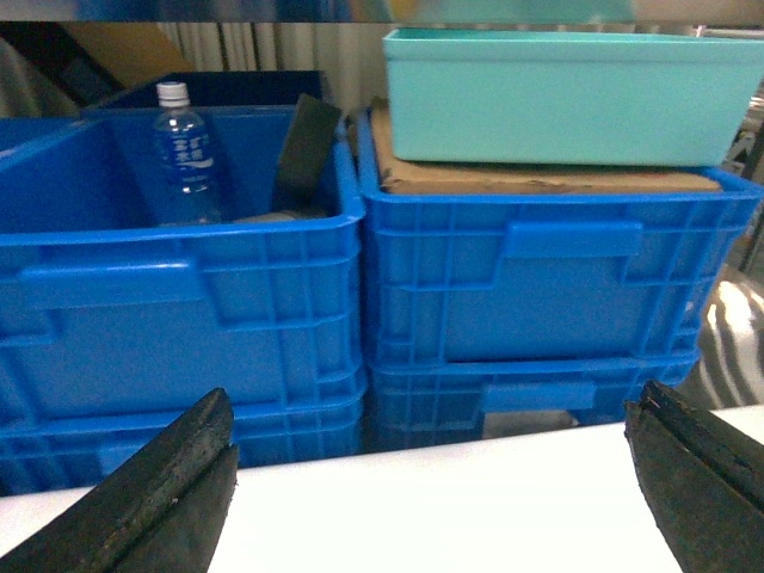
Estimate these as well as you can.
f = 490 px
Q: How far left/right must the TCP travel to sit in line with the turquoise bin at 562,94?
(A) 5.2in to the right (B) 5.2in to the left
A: (A) 5.2in to the right
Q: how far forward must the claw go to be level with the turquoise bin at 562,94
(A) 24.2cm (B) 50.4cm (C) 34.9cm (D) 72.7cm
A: (C) 34.9cm
